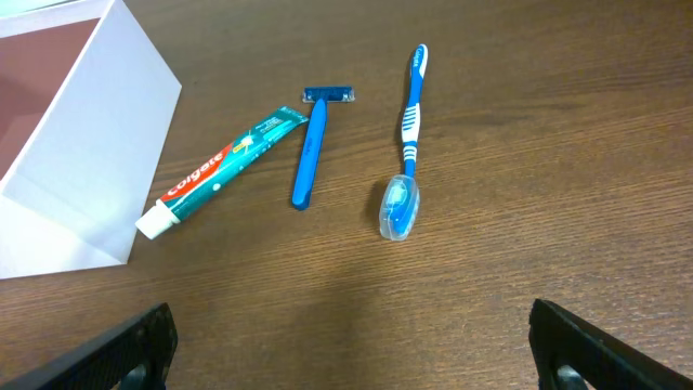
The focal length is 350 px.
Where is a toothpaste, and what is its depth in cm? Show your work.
Position in the image: (193, 191)
Endpoints: (141, 232), (294, 110)
Size in pixels = √((294 − 141)² + (232 − 110)²) = 196 px
Real size ≈ 14.3 cm
Distance from the camera = focal length × real size ÷ size in pixels = 350 × 14.3 ÷ 196 = 25.5 cm
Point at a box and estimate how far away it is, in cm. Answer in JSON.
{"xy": [90, 86], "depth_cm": 23.0}
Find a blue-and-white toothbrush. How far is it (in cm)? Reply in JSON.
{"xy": [397, 207], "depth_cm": 20.7}
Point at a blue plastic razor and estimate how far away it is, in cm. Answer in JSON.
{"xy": [318, 95], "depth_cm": 29.5}
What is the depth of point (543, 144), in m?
0.236
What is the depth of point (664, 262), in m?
0.183
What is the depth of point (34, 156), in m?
0.187
